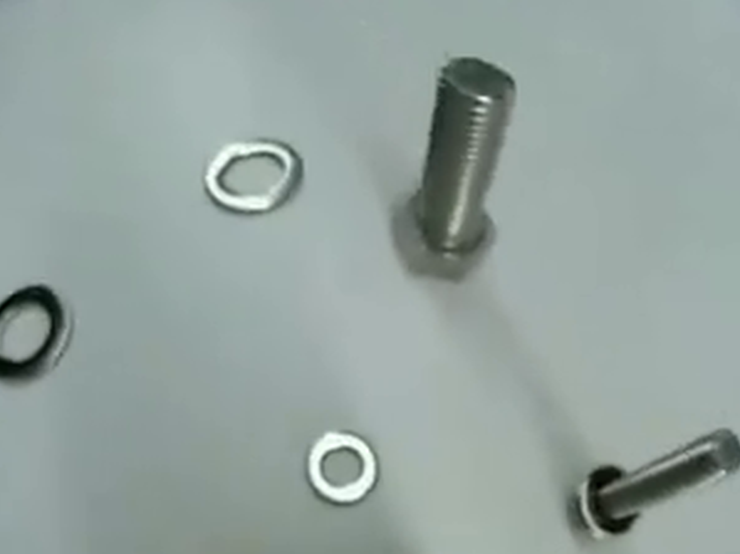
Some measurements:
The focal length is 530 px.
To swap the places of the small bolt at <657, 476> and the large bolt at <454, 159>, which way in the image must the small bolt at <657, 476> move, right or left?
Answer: left
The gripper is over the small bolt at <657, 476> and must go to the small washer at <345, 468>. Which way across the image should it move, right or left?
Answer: left
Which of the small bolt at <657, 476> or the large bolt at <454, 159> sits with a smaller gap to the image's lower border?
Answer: the small bolt
